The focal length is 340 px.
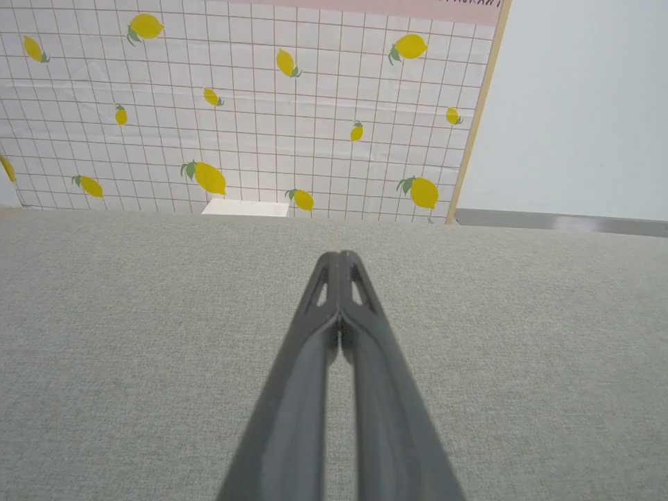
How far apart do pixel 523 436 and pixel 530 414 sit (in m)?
0.019

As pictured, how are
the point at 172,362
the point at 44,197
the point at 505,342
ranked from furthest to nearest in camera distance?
the point at 44,197
the point at 505,342
the point at 172,362

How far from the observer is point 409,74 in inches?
29.67

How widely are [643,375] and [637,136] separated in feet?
3.575

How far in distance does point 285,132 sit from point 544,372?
0.734 m

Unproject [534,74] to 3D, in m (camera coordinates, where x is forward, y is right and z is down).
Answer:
(0.911, 0.540, -0.475)

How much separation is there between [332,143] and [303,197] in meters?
0.165

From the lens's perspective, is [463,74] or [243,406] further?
[463,74]

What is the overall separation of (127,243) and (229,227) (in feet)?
0.357

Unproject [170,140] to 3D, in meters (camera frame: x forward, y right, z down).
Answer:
(0.830, -0.405, -0.274)

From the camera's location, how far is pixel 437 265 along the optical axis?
1.185 ft

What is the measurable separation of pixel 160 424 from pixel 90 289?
16.0 centimetres

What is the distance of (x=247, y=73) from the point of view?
2.458ft

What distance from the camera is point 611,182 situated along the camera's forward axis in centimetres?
108.6

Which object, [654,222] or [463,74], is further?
[654,222]

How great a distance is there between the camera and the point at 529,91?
3.066 ft

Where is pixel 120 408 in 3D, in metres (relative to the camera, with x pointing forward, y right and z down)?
(0.211, -0.134, 0.099)

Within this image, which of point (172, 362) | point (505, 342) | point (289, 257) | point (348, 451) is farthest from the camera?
point (289, 257)

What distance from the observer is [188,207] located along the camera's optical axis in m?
0.912

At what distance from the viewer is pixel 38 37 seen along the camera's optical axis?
2.283 ft

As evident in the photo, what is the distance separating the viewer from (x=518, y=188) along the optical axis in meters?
1.092

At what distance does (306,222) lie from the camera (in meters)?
0.424
